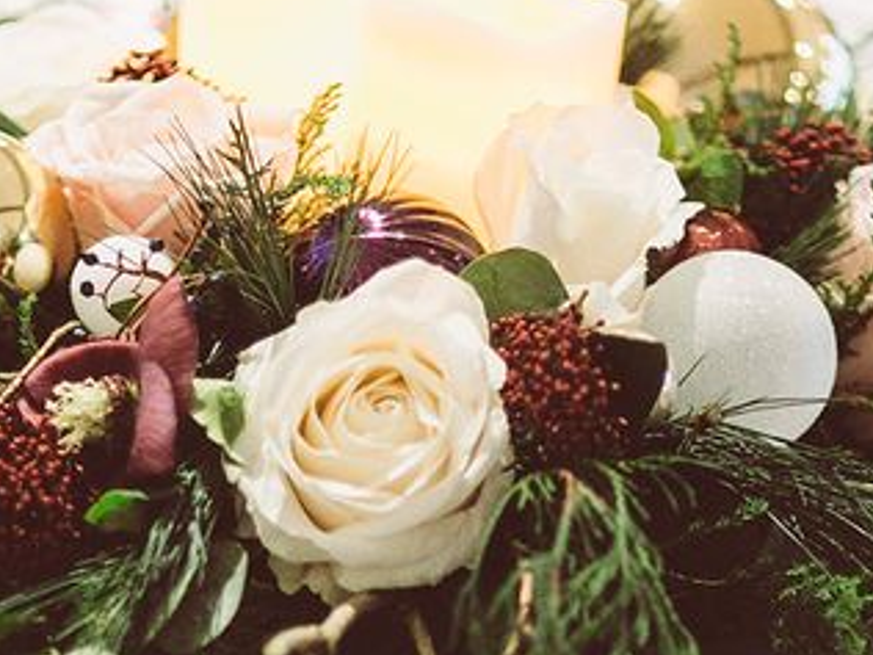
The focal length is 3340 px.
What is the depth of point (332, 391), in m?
0.946
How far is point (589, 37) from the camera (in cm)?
105.0
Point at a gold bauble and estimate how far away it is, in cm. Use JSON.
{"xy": [730, 20], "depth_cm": 118.0}
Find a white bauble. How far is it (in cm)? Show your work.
Position in the image: (744, 341)
Edge pixels: (667, 274), (821, 410)
Size in pixels = √((821 - 667)² + (410 - 274)²) = 205 px
Physical size ≈ 6.1 cm
Distance from the camera = focal length × physical size / size in pixels = 3340 × 6.1 / 205 = 99.4 cm
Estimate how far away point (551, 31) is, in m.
1.053
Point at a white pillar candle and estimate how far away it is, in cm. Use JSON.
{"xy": [473, 64], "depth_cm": 103.5}
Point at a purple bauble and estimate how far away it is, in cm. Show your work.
Position in the image: (377, 244)
Edge pixels: (296, 261), (468, 228)
Size in pixels = √((468 - 296)² + (261 - 228)²) = 175 px
Physical size ≈ 5.2 cm
Distance from the camera = focal length × physical size / size in pixels = 3340 × 5.2 / 175 = 99.2 cm
